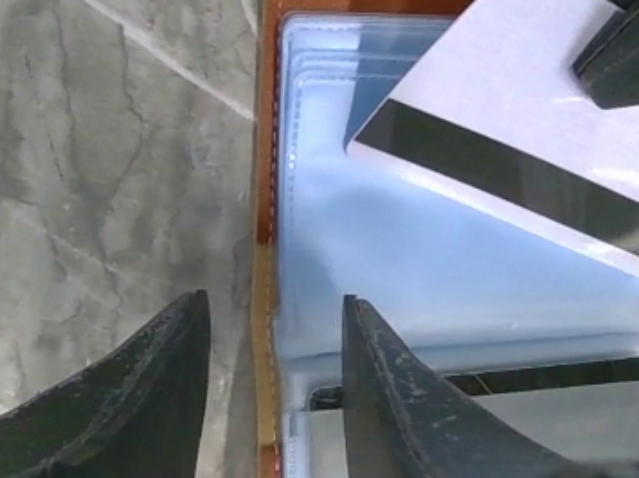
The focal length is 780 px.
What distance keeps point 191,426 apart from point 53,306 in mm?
44

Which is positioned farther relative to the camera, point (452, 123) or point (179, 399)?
point (452, 123)

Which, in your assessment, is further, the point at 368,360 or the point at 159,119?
the point at 159,119

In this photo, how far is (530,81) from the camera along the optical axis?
142 millimetres

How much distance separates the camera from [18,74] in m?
0.142

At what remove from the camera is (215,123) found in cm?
15.5

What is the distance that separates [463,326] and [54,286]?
0.086 meters

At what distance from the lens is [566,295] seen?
17.5cm

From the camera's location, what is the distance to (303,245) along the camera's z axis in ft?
0.519

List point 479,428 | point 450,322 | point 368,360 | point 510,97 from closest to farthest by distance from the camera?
point 479,428
point 368,360
point 510,97
point 450,322

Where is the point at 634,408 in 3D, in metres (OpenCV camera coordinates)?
(0.074, 0.040, 0.184)

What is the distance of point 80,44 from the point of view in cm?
14.4

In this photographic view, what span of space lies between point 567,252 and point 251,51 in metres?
0.082

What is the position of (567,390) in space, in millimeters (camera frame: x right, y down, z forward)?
(56, 34, 177)

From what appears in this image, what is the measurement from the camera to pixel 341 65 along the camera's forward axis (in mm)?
153

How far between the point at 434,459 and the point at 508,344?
106 millimetres

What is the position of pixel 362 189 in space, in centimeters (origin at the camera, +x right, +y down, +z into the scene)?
(0.9, -1.0, 16.0)

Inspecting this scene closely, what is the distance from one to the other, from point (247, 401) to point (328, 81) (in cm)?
7.2

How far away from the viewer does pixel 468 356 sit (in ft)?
0.565

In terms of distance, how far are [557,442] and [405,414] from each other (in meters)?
0.103

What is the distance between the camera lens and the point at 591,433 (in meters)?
0.180

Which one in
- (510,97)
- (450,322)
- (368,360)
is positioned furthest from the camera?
(450,322)

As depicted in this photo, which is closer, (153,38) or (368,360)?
(368,360)
